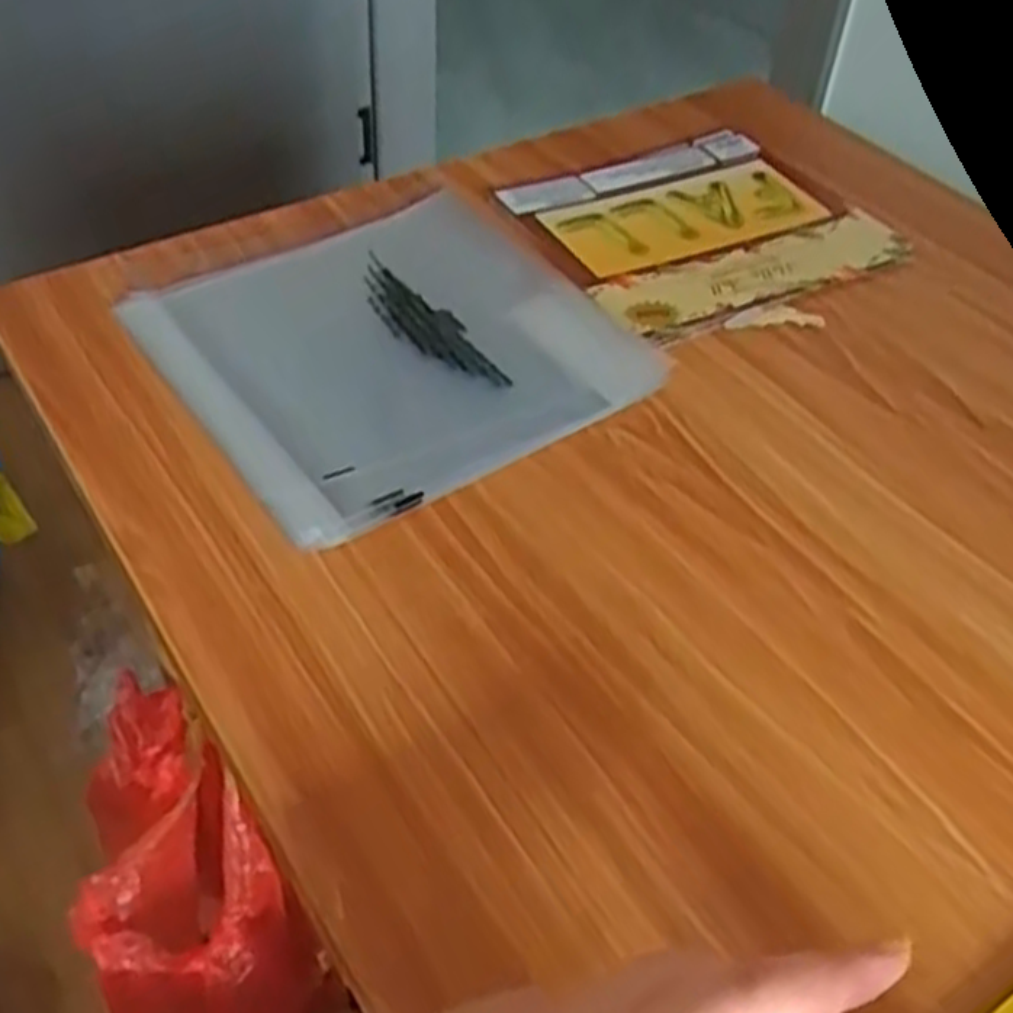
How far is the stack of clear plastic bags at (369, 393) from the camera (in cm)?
54.1
